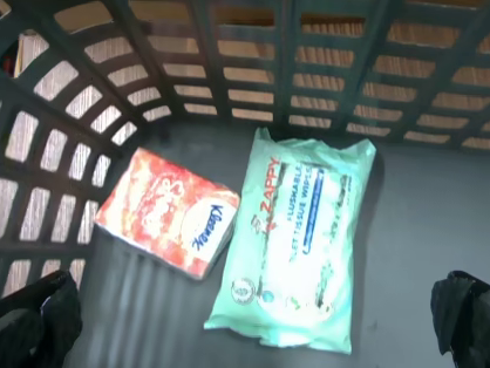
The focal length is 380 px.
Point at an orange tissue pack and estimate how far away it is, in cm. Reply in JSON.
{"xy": [165, 215], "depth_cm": 22.6}
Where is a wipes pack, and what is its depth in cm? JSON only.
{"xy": [295, 238], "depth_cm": 22.3}
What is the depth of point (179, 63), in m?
0.201
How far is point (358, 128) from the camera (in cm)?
24.2
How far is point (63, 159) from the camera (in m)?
0.205
